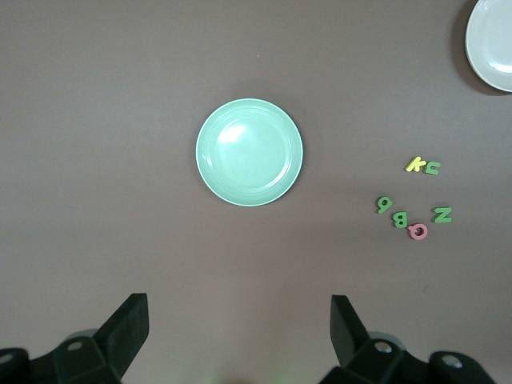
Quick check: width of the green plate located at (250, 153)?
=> about 0.200 m
